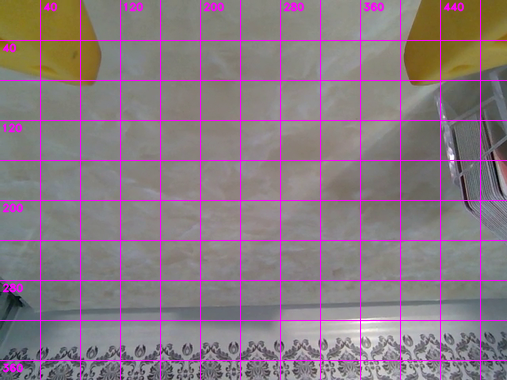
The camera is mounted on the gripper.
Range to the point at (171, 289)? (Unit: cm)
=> 37.0 centimeters
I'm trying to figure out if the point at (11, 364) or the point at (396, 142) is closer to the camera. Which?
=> The point at (396, 142)
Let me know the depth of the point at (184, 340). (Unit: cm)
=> 40.3 centimeters
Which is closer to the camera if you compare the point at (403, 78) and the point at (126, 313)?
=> The point at (403, 78)
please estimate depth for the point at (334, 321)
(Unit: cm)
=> 43.1 centimeters
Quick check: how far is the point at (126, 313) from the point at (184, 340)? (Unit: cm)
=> 8.9 centimeters
